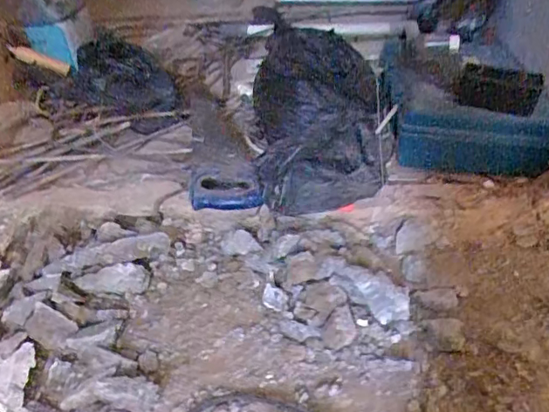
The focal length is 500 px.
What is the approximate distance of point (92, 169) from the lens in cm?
99.7

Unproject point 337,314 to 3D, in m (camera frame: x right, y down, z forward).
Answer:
(0.086, 0.150, 0.693)

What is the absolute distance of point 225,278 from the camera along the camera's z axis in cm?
79.4

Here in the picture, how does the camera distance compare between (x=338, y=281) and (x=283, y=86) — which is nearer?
(x=338, y=281)

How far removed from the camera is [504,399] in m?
0.63

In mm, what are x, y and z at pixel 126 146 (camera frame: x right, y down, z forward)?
(-312, -126, 1057)

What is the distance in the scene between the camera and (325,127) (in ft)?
3.35

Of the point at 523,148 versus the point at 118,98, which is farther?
the point at 118,98

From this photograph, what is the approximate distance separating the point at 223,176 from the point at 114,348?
1.159ft

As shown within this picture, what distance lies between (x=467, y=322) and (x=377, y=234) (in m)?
0.21

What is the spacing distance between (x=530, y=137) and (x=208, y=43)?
39.86 inches

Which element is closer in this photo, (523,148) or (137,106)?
(523,148)

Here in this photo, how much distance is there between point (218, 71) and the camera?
1512 millimetres

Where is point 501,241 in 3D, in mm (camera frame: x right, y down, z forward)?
(389, 61, 863)

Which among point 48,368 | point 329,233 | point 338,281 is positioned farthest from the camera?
point 329,233

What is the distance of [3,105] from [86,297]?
548 mm

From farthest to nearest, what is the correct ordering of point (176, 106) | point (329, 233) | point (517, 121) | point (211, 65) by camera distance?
1. point (211, 65)
2. point (176, 106)
3. point (517, 121)
4. point (329, 233)

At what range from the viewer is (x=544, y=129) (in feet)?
3.17

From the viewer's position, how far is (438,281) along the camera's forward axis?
78.2 cm

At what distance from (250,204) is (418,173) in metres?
0.36

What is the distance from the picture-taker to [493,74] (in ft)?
3.70

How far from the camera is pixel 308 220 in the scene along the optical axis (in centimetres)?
87.8

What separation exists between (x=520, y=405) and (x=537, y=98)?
1.782ft
